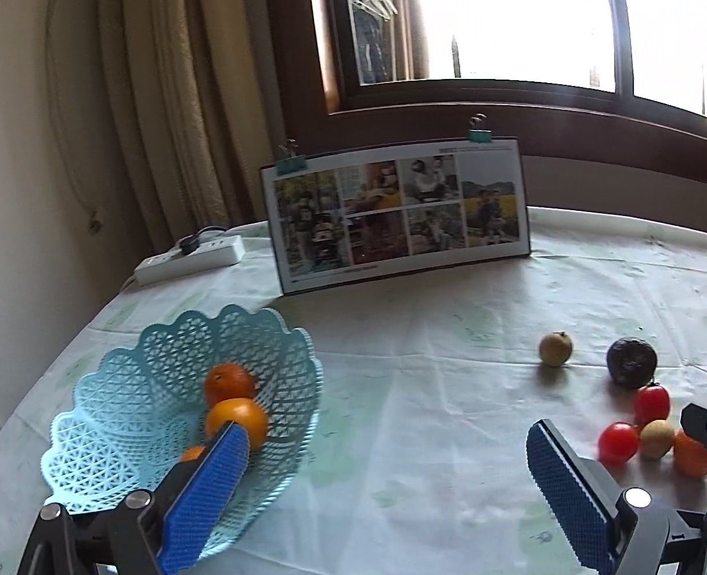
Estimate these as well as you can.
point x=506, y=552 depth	130 millimeters
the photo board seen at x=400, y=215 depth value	376 millimeters
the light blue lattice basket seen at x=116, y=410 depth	231 millimeters
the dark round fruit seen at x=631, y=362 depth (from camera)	195 millimeters
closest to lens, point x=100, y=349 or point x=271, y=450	point x=271, y=450
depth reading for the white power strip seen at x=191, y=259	490 millimeters
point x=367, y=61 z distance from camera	803 millimeters
